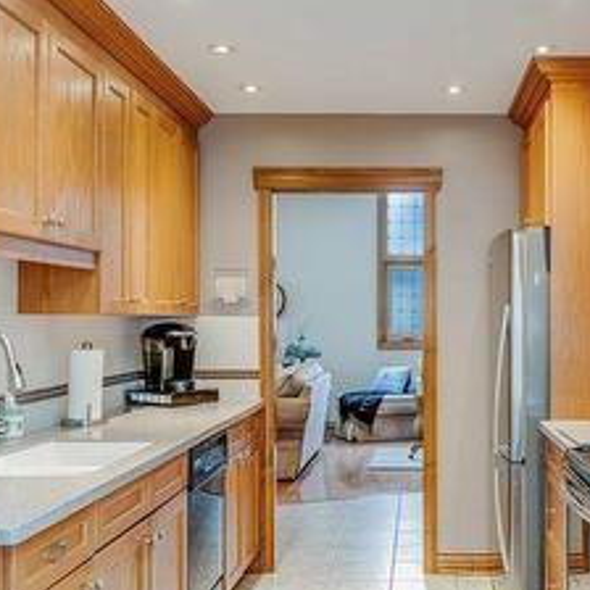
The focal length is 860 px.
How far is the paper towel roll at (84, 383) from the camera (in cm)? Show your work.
Edge pixels: (87, 341), (84, 425)
Physical span ≈ 35.2 cm
Span in pixels = √((87 − 84)² + (425 − 341)²) = 84 px
Distance = focal length × physical span / span in pixels = 860 × 35.2 / 84 = 360.4 cm
